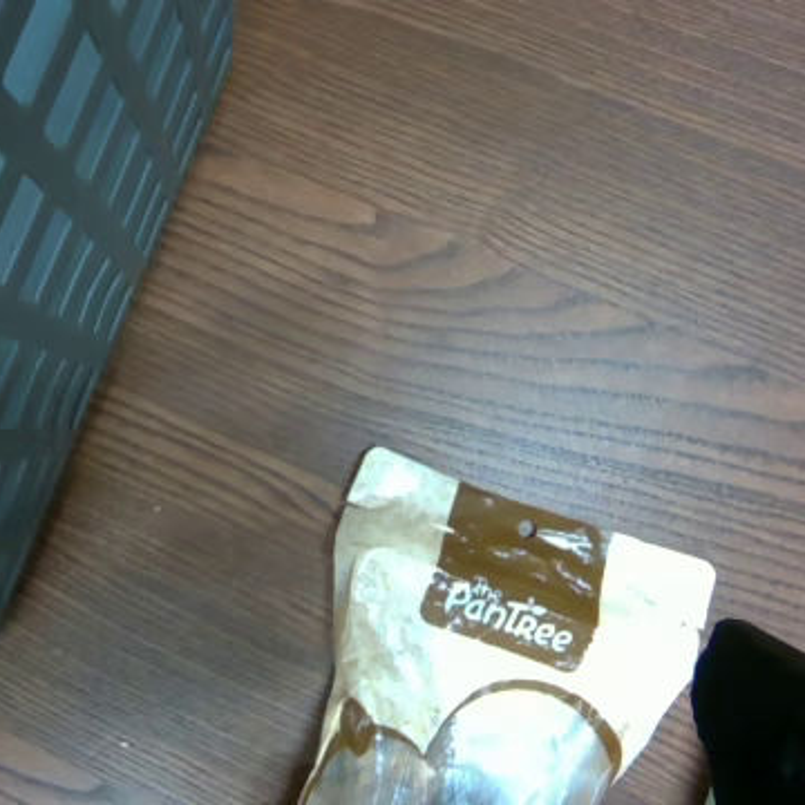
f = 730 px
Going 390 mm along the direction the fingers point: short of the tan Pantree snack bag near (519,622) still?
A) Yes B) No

B

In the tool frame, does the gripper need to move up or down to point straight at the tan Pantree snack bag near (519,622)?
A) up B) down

B

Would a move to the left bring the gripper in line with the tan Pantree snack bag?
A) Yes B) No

B

